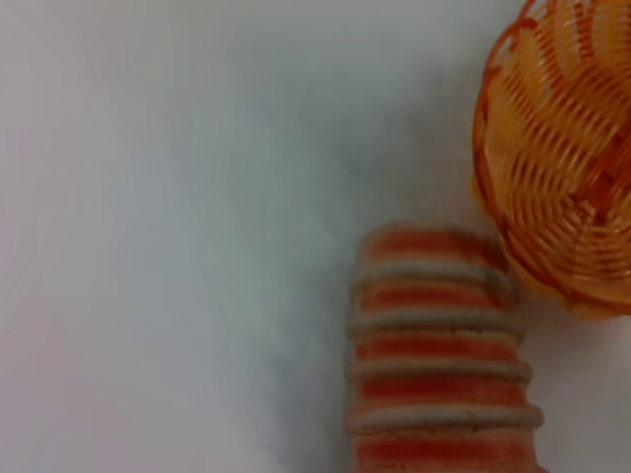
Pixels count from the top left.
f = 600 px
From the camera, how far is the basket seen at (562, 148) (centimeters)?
25.3
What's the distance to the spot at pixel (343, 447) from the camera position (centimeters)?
21.1
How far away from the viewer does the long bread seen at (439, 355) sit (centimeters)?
18.9
